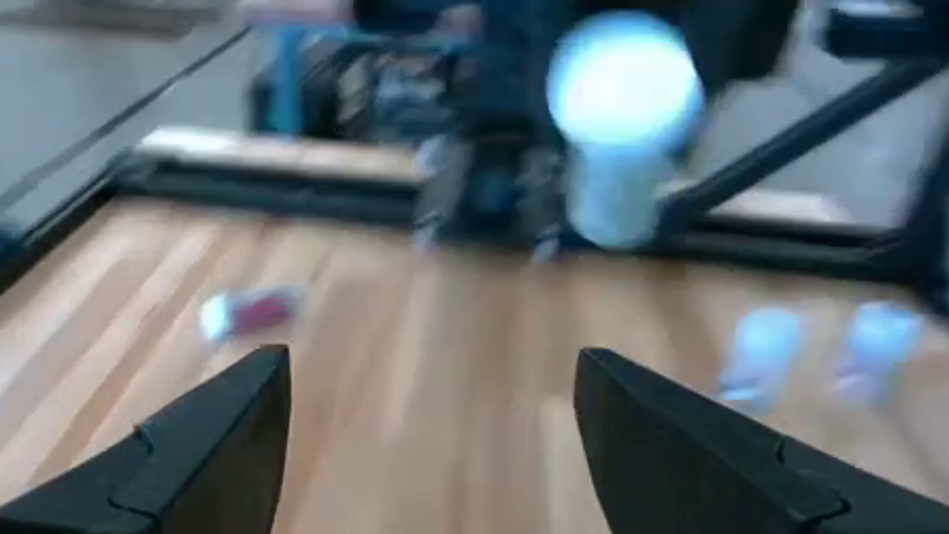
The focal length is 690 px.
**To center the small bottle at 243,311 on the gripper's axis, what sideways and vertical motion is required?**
11.1 centimetres left / 14.6 centimetres down

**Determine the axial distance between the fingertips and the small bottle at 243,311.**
35.3 centimetres

